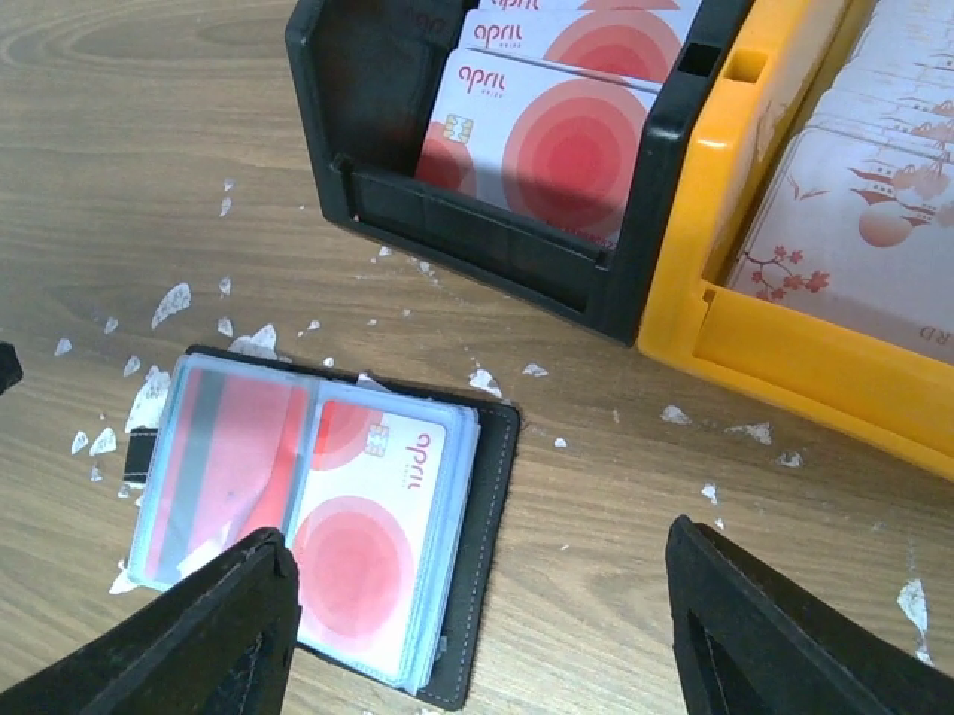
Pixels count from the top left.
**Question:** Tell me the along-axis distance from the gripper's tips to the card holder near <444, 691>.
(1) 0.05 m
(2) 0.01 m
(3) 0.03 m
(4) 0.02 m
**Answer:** 1

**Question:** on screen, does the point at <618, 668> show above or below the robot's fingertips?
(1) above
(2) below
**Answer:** 2

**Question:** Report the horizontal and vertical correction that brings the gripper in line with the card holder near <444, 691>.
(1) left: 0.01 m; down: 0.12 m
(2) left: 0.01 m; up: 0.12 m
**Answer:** 1

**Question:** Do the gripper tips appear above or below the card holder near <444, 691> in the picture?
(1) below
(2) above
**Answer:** 2

